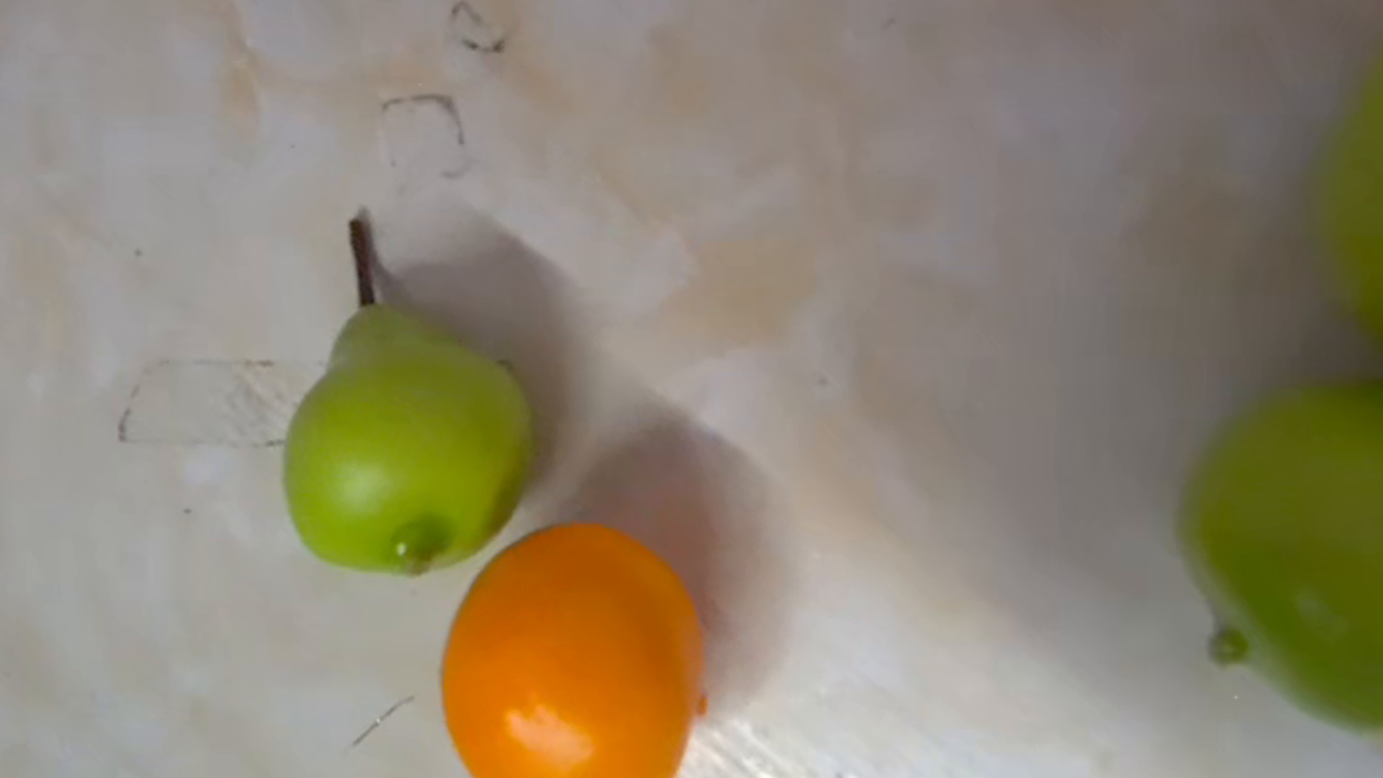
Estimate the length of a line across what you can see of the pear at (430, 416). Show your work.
Actual size ≈ 2.7 cm
Edges: (315, 381), (536, 449)
Size in the image = √((536 - 315)² + (449 - 381)²) = 231 px
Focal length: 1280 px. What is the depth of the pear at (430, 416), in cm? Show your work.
Distance from the camera = focal length × actual size / size in the image = 1280 × 2.7 / 231 = 15.0 cm
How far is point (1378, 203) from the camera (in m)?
0.111
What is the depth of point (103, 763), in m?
0.206
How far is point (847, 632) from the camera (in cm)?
15.8
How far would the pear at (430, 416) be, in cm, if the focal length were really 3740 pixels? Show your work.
Distance from the camera = focal length × actual size / size in the image = 3740 × 2.7 / 231 = 43.7 cm
